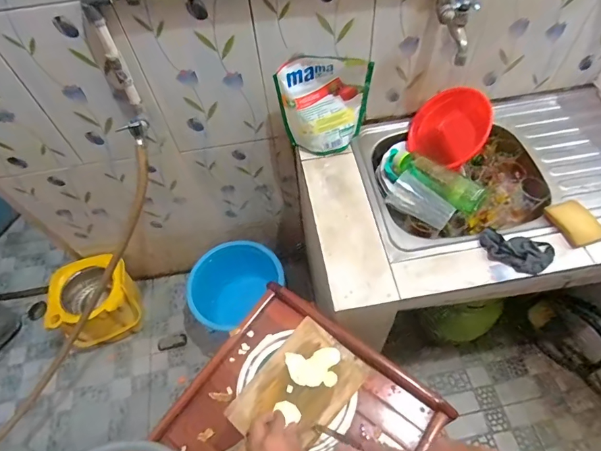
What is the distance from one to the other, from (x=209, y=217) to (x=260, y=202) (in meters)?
0.192

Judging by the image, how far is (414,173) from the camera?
94.9 centimetres

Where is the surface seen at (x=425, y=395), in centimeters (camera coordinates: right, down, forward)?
(23.4, 32.0, 74.4)

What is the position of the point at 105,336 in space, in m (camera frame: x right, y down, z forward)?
(-0.728, 0.414, 1.477)

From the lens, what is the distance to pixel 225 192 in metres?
1.223

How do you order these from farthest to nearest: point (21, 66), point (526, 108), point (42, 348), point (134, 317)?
point (42, 348), point (134, 317), point (526, 108), point (21, 66)

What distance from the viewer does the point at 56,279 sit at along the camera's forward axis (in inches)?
52.48

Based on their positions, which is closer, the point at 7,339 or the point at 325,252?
the point at 325,252

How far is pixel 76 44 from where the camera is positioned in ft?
2.517

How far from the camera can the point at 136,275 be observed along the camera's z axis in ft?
5.081

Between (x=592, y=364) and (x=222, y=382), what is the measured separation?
1.240 metres

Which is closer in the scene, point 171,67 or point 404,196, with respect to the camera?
point 171,67

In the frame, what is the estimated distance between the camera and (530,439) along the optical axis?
4.035ft

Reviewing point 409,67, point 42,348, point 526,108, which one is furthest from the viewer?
point 42,348

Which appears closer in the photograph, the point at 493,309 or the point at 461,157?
the point at 461,157

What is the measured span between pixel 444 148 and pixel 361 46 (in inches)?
14.23

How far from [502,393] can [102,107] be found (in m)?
1.449

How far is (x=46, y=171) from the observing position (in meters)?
1.042

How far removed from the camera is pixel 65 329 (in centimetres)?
128.5

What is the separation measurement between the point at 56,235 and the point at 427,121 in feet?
3.998

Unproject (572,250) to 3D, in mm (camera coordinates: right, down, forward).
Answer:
(564, 51, 823)

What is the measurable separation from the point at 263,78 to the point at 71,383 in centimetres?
127.2

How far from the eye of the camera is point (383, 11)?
2.630 feet
